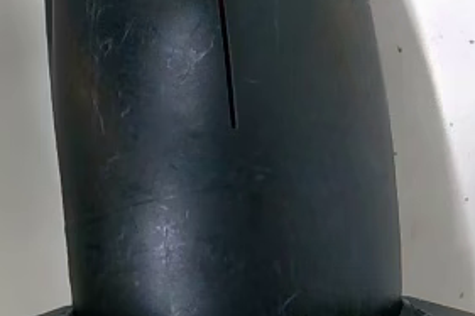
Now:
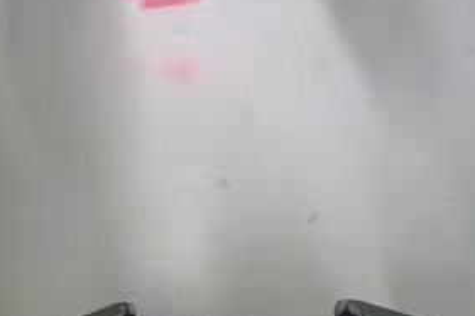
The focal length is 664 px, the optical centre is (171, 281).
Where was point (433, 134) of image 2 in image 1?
out of view
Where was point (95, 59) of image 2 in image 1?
out of view
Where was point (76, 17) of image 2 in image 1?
out of view
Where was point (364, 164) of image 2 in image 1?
out of view
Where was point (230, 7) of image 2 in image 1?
out of view
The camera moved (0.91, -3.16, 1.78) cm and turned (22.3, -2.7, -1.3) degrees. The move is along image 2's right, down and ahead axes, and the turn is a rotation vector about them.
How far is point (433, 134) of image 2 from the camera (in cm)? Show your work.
Match in image 1: out of view, so can't triangulate
Estimated depth ≈ 14.6 cm
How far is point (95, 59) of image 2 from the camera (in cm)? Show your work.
Match in image 1: out of view, so can't triangulate
Estimated depth ≈ 15.3 cm
